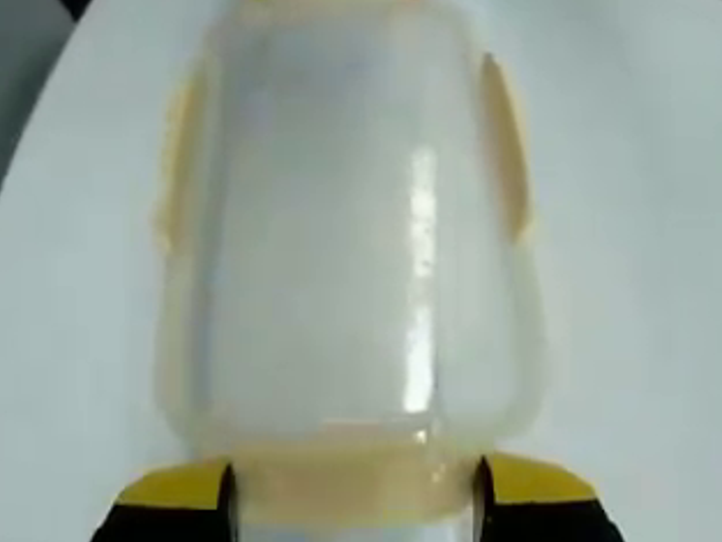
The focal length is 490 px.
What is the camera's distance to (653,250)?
0.271m

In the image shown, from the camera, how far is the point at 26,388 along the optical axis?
0.185 meters

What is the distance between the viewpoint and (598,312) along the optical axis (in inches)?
9.76

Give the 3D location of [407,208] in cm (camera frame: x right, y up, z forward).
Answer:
(1.9, 2.6, 20.2)

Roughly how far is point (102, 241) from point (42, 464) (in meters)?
0.114

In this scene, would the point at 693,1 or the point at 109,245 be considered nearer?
the point at 109,245

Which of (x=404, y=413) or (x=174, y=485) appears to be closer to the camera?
(x=174, y=485)

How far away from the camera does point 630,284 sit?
0.847 feet

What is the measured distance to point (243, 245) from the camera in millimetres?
195

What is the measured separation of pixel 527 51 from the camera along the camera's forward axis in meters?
0.321

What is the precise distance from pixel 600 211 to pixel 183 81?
0.872 ft

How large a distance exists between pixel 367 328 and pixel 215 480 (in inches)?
3.89

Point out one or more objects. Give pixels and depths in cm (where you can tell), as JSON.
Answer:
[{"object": "latch", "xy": [351, 483]}, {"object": "container", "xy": [347, 227], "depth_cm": 19.8}]

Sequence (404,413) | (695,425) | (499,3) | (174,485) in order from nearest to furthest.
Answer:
(174,485) → (404,413) → (695,425) → (499,3)

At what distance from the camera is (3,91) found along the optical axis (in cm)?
23.5

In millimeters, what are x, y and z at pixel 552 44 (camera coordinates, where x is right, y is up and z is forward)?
(151, 173, 331)

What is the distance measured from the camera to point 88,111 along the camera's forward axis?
0.244m

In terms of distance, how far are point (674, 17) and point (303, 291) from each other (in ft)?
1.697
